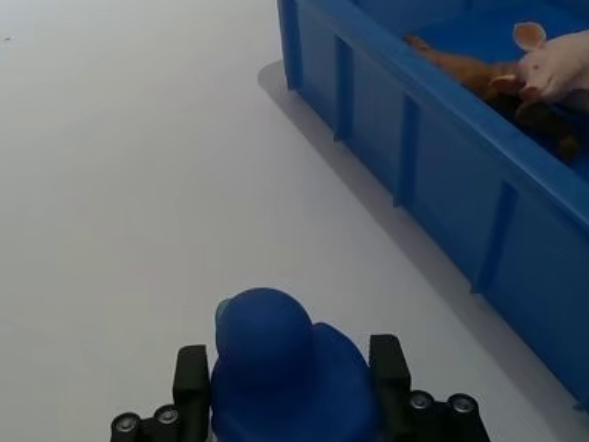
Nearer to camera: the spot at <416, 416>, or the spot at <539, 386>?
Answer:
the spot at <416, 416>
Give me the range from the camera to the rounded blue toy at <292, 393>. No need to be exact.
Answer:
15 centimetres
How far would I have to move to get from the rounded blue toy at <292, 393> to the spot at <462, 147> in a straight line? No need to be exact.
Answer:
8 centimetres
The spot at <571, 438> is how far from the camera? No need to be exact.
Answer:
18 centimetres
is the spot at <262, 23> behind the spot at <523, 439> depth-wise
Answer:
yes
